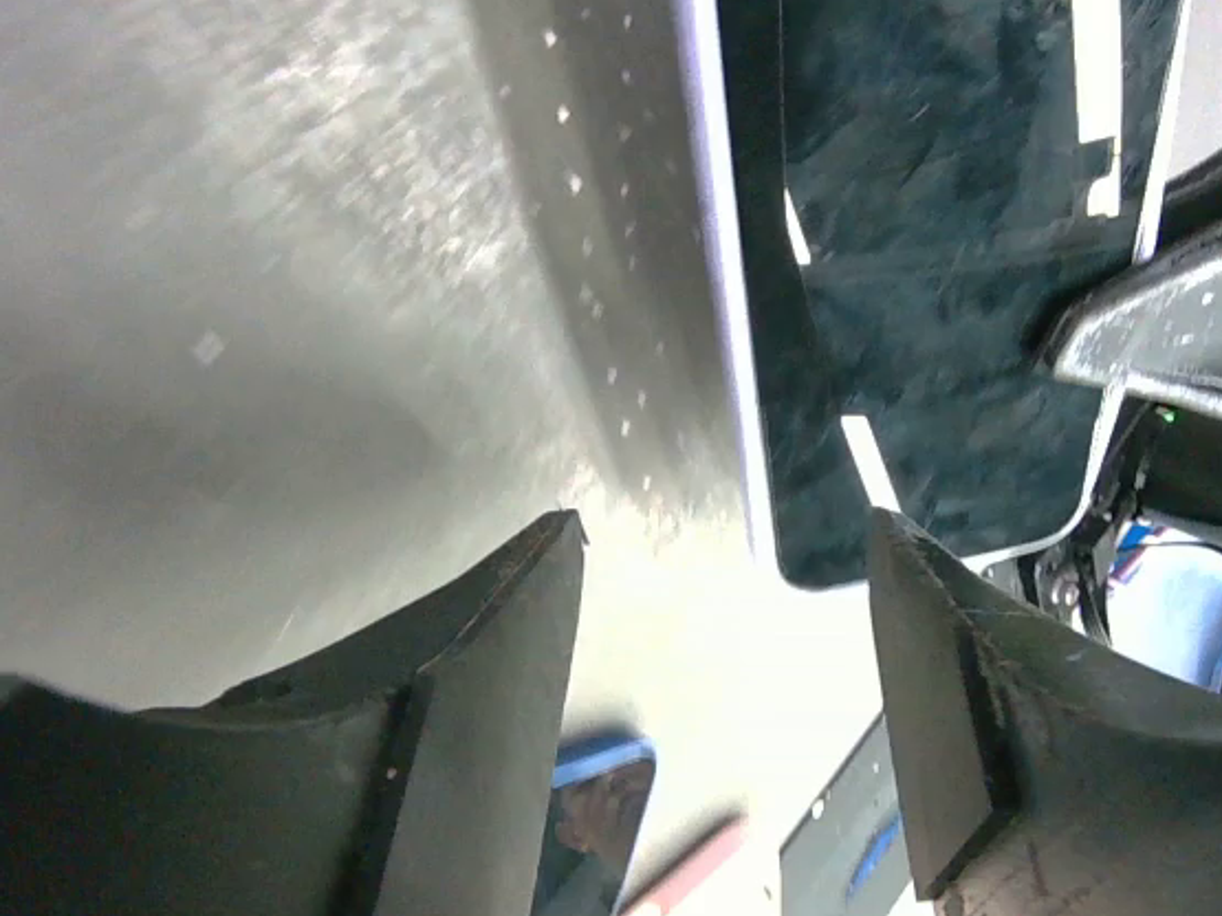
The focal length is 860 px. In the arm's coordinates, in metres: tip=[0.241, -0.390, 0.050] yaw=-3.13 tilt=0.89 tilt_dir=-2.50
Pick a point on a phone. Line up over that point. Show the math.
Phone: at (604, 773)
Spot straight below the gripper: (591, 467)
Error right in the picture ≈ -0.005 m
Error up in the picture ≈ -0.076 m
Picture right, in the arm's axes = (cos(yaw), sin(yaw)) = (cos(-3.13), sin(-3.13)) = (-1.000, -0.012)
Picture up, in the arm's axes = (-sin(yaw), cos(yaw)) = (0.012, -1.000)
Move = error right · picture right + error up · picture up = -0.005 · (-1.000, -0.012) + (-0.076) · (0.012, -1.000) = (0.004, 0.076) m
New position = tip + move = (0.241, -0.390) + (0.004, 0.076) = (0.245, -0.314) m
Length of the move = √(0.004² + 0.076²) = 0.076 m
Lined up already (within 0.02 m)? 0.076 ≥ 0.02, so no
